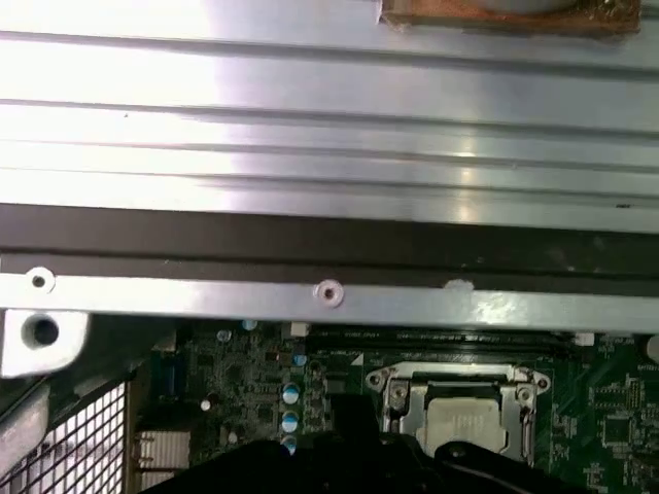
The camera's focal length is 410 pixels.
The camera depth at the spot at pixel (x=58, y=242) is 7 centimeters.
The camera depth at the cpu near (x=470, y=422) is 21 centimeters.
The camera depth at the spot at pixel (x=133, y=434) is 18 centimeters.
The camera depth at the spot at pixel (x=29, y=352) is 7 centimeters.
The camera depth at the spot at pixel (x=250, y=330) is 22 centimeters.
The camera depth at the spot at pixel (x=511, y=195) is 26 centimeters.
